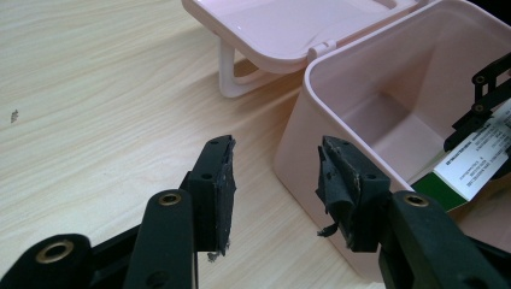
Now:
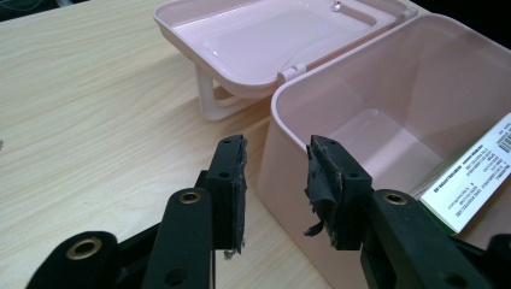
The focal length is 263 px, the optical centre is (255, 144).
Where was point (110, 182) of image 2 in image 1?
[128, 154]
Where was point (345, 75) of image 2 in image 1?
[367, 55]
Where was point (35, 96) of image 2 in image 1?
[47, 67]
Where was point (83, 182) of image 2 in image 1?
[101, 153]
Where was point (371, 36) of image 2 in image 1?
[394, 18]
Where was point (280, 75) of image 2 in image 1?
[311, 50]
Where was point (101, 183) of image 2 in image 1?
[120, 155]
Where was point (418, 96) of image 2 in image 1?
[430, 82]
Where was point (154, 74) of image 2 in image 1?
[168, 49]
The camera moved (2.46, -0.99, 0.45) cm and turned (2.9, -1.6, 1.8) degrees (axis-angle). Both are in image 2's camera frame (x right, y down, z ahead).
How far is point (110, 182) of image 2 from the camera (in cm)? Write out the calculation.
Same point in image 1: (128, 154)
Lens distortion: small
Without the rotation = (128, 154) rotated by (-2.9, 1.6, -1.8) degrees = (137, 171)
Shift in x = 137 - 110 = 27 px
Pixels from centre = 137 - 255 = -118 px
Depth = (focal length × move right - pixels from centre × move ahead) / shift = (263 × 2.46 - (-118) × 0.45) / 27 = (646.98 - (-53.1)) / 27 = 700.08 / 27 = 25.9 cm
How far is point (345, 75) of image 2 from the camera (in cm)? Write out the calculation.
Same point in image 1: (367, 55)
Lens distortion: small
Without the rotation = (367, 55) rotated by (-2.9, 1.6, -1.8) degrees = (371, 65)
Shift in x = 371 - 345 = 26 px
Pixels from centre = 371 - 255 = 116 px
Depth = (focal length × move right - pixels from centre × move ahead) / shift = (263 × 2.46 - 116 × 0.45) / 26 = (646.98 - 52.2) / 26 = 594.78 / 26 = 22.9 cm
